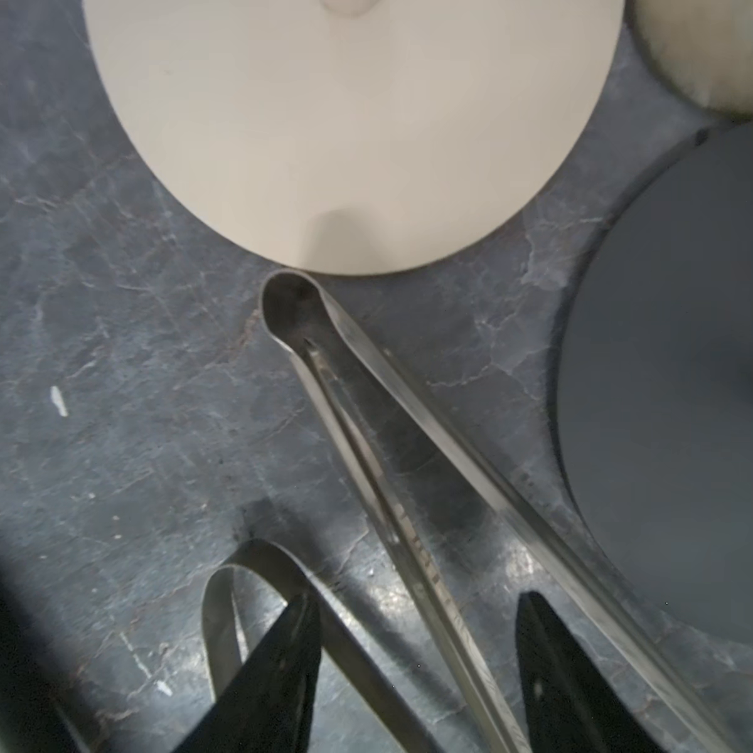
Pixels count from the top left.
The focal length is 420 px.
### if the hand moves 1 cm straight ahead, does it still fall short of the steel tong seen at (418, 547)
[A] No
[B] Yes
B

### Please check if the fingers are aligned to the steel tong seen at (418, 547) within 3 cm.
[A] No
[B] Yes
B

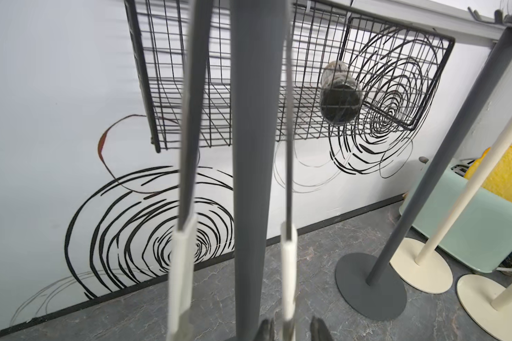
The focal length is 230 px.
### if the hand moves 2.4 cm straight ahead, does it still fall short of the dark grey rack seen at (256, 165)
[A] No
[B] Yes
B

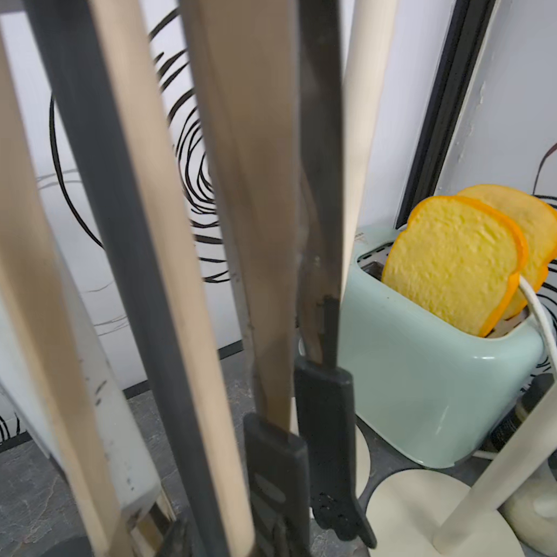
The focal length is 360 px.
### if the hand moves 9.3 cm straight ahead, does it still fall short of the mint toaster seen at (439, 359)
[A] No
[B] Yes
B

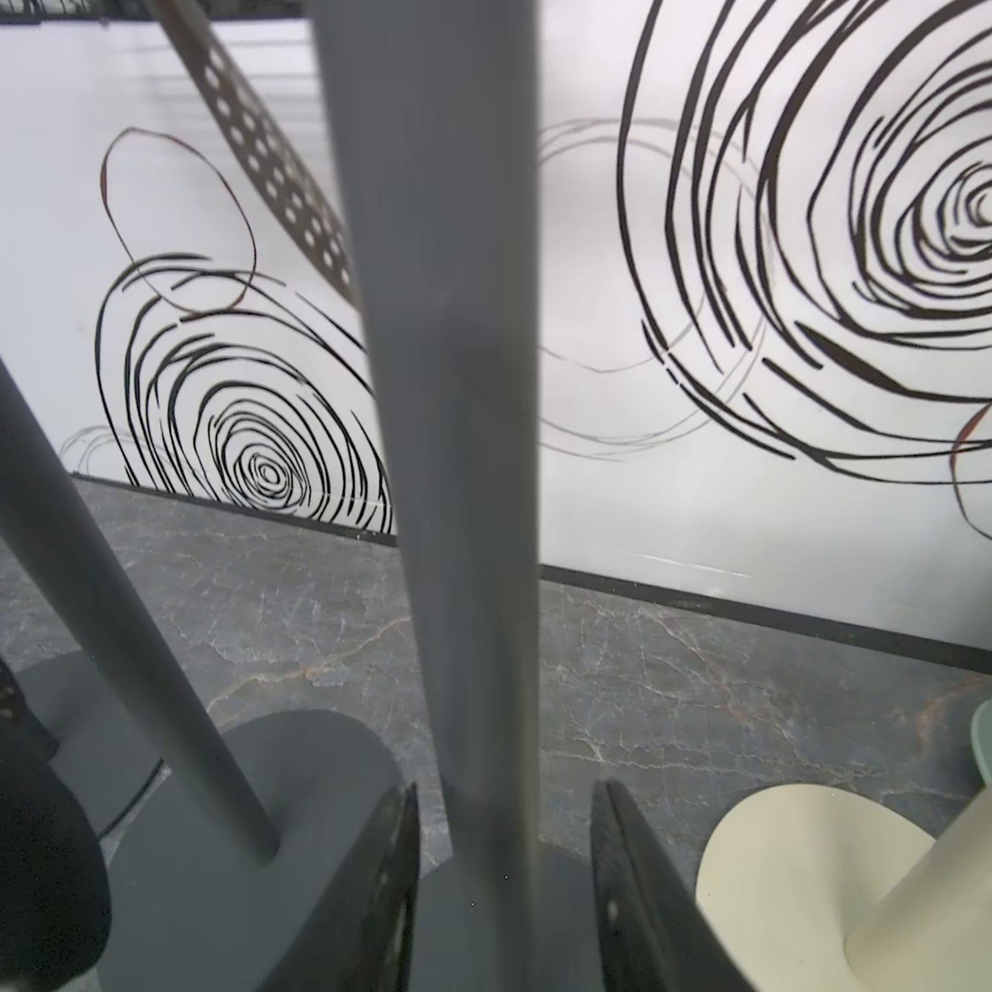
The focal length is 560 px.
### if the hand moves 20 cm straight ahead, does it still fall short of the cream rack seen at (799, 850)
[A] Yes
[B] No
B

